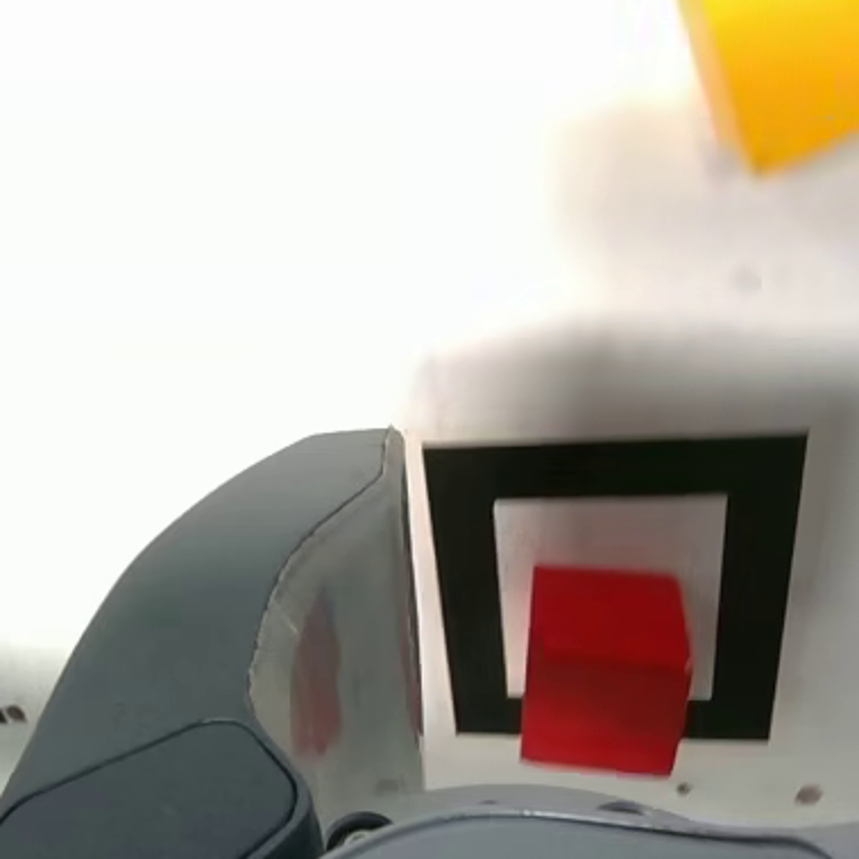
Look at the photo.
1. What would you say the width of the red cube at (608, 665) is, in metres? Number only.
0.039
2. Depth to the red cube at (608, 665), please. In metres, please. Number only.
0.218
